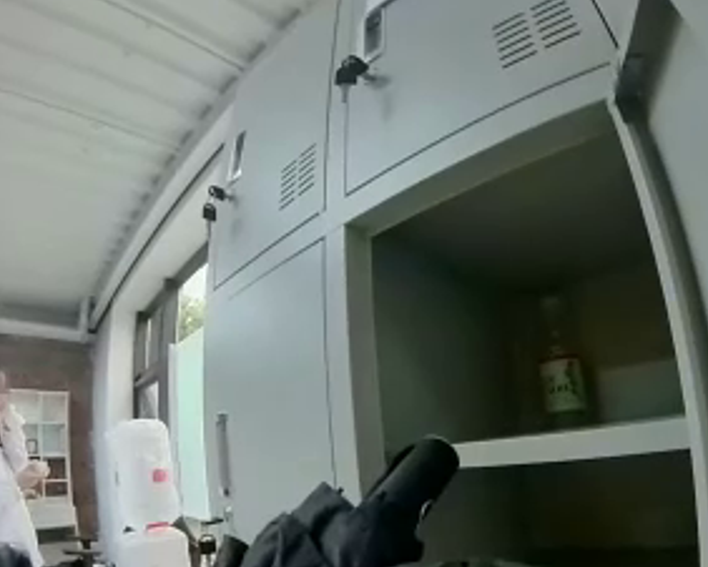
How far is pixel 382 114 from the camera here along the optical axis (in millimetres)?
368

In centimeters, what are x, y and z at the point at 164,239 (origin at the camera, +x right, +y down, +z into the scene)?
(-131.6, -33.4, 271.2)

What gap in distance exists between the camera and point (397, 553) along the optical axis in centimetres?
14.7

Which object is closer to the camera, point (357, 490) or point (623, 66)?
point (623, 66)

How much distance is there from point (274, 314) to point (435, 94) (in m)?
0.264

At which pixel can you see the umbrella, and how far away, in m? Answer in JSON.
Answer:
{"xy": [322, 525], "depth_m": 0.155}

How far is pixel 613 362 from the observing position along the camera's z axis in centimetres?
45.4

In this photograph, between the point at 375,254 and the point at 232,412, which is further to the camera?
the point at 232,412

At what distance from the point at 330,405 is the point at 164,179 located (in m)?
2.597

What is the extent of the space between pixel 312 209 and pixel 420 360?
195 mm

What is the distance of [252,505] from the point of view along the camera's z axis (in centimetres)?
38.5

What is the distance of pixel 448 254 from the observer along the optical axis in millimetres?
448

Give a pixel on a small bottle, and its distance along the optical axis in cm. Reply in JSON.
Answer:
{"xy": [561, 365], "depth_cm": 46.8}

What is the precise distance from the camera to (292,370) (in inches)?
14.63

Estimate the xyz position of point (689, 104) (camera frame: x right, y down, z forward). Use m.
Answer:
(0.149, -0.097, 0.135)

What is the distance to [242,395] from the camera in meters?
0.439

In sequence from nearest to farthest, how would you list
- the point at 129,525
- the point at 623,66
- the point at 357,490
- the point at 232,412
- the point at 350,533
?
the point at 350,533 < the point at 623,66 < the point at 357,490 < the point at 232,412 < the point at 129,525

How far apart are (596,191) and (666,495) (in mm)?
436

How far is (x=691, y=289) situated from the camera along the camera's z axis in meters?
0.143
